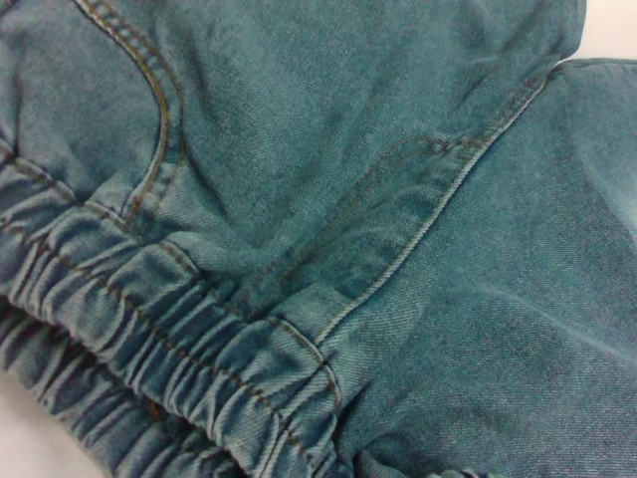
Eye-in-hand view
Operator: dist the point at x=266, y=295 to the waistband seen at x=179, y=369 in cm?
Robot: The 3D distance between the point at x=266, y=295 and the waistband seen at x=179, y=369 comes to 4 cm.
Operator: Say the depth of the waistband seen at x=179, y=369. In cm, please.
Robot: The range from the camera to the waistband seen at x=179, y=369 is 19 cm.
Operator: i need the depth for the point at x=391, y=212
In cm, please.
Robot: The camera sees the point at x=391, y=212 at a depth of 26 cm.
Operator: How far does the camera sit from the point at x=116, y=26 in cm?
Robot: The distance from the camera to the point at x=116, y=26 comes out to 24 cm.
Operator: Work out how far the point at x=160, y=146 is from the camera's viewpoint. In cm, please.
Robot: The estimated depth of the point at x=160, y=146 from the camera is 23 cm.
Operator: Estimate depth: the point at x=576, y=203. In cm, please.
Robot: The point at x=576, y=203 has a depth from the camera of 31 cm.
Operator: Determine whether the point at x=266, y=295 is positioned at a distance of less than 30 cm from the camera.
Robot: Yes.
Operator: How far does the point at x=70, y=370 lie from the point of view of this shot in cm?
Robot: The picture puts the point at x=70, y=370 at a depth of 17 cm.
